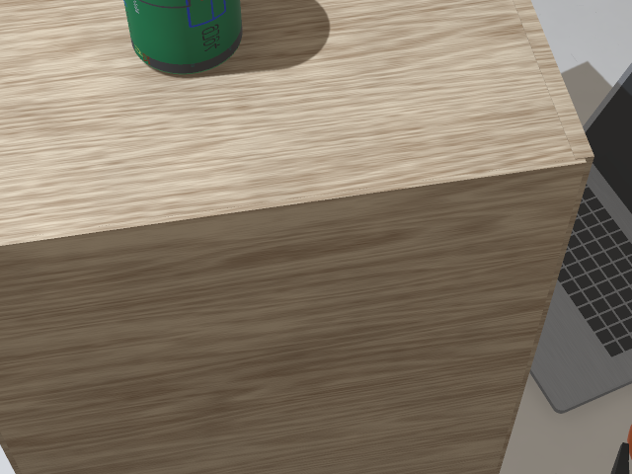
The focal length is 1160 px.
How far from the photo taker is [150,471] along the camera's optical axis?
95.3cm

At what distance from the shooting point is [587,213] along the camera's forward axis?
146.9cm

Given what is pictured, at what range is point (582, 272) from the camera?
1.416m

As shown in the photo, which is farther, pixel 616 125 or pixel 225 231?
pixel 616 125

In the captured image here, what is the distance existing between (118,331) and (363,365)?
0.649ft

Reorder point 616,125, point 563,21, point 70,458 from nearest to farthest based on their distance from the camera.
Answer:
1. point 70,458
2. point 616,125
3. point 563,21

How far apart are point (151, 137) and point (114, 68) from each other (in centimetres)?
6.6

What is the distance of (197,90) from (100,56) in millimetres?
72

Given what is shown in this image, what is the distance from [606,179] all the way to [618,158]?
0.032m

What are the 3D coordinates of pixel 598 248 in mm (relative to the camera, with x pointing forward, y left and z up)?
(1437, -352, -14)

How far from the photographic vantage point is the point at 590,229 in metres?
1.454

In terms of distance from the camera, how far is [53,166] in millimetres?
709

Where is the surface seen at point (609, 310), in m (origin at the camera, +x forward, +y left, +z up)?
(1.385, -0.352, -0.088)

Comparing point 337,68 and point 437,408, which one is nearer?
point 337,68

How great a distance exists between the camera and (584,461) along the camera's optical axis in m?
1.285

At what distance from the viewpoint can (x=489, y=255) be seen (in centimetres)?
77.5

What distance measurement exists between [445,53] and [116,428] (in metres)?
0.376

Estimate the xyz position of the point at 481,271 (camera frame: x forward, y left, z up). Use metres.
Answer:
(0.790, -0.113, -0.023)

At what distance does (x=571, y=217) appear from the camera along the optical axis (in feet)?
2.500

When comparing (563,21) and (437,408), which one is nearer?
(437,408)

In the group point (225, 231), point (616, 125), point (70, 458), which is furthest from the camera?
point (616, 125)

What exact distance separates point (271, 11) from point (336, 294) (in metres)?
0.198

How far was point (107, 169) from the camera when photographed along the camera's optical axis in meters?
0.708
